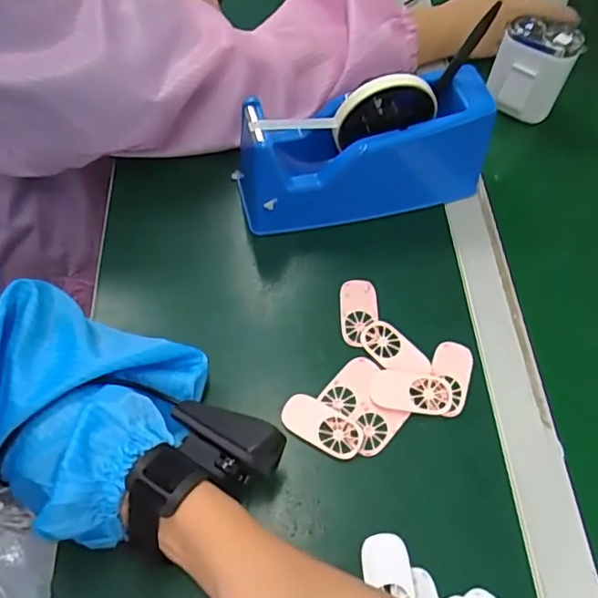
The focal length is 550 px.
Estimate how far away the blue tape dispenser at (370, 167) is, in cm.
44.5
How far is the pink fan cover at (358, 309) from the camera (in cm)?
42.8
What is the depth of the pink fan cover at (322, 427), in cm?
38.1
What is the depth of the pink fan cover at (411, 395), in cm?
39.2
